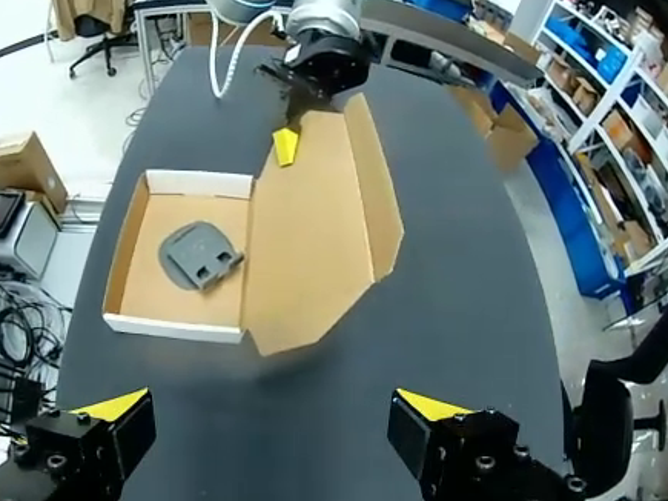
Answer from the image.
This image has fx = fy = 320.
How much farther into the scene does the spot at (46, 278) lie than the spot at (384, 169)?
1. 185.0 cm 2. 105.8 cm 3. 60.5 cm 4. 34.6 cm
3

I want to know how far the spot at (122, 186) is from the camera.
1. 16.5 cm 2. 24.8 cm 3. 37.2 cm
3

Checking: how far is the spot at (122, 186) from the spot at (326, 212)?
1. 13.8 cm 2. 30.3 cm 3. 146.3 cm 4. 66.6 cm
2

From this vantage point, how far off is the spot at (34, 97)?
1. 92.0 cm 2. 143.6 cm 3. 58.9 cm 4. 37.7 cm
2

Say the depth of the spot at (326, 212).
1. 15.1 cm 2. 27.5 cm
2

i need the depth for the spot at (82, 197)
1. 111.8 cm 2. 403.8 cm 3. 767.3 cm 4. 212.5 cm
1

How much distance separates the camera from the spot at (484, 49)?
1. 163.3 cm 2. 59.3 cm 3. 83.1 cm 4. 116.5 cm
1

